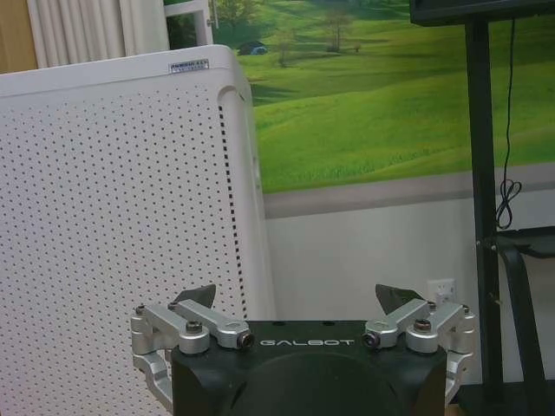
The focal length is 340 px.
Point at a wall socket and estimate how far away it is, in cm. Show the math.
Pixel: (440, 289)
Opposite edges: (429, 292), (455, 291)
Apparent size = sqrt((455 - 429)**2 + (292 - 291)**2) = 26 px
True size ~ 8.2 cm
Distance = focal length * true size / apparent size = 340 * 8.2 / 26 = 107.2 cm
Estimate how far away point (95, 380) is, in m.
0.660
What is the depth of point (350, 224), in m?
1.121
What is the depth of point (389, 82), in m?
1.061
